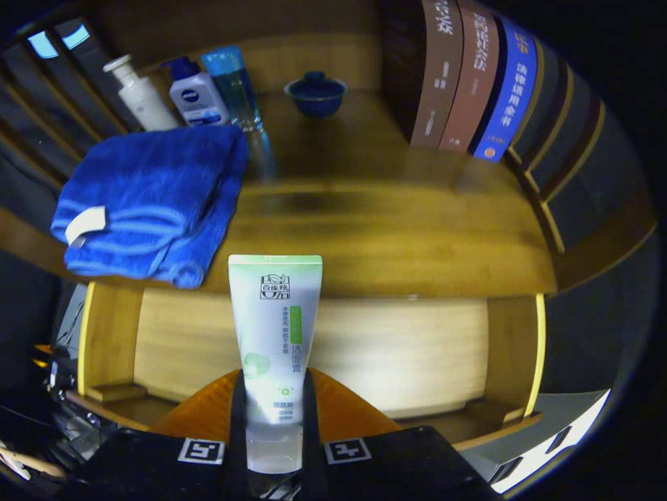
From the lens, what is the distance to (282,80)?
31.2cm

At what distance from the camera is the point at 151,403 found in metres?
0.218

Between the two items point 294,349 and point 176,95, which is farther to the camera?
point 176,95

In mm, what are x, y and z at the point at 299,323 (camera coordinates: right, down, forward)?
(-13, 32, 99)

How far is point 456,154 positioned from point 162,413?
483 mm

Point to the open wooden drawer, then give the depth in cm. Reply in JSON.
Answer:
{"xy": [401, 355], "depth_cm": 27.2}

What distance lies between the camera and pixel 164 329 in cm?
28.3

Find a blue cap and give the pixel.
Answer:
(182, 68)

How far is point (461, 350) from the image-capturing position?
10.75 inches

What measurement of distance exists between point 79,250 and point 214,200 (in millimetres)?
145

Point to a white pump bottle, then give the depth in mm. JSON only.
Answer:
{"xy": [139, 94], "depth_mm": 188}

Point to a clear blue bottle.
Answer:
(236, 94)

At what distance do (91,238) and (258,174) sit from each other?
0.179 m

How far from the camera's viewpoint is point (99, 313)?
0.209m

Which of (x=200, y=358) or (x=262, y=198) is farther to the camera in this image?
(x=200, y=358)

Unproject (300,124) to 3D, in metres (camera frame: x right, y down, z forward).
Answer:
(-0.032, -0.176, 0.291)

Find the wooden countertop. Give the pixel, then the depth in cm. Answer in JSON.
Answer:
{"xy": [401, 233], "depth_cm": 22.5}

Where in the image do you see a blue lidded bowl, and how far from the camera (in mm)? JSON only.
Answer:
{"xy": [315, 94], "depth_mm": 257}

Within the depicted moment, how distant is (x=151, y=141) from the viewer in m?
0.193

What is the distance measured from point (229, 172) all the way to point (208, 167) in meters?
0.038

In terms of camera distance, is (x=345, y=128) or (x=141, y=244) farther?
(x=345, y=128)

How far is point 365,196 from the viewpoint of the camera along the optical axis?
0.241 metres

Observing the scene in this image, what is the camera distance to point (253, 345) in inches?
3.86
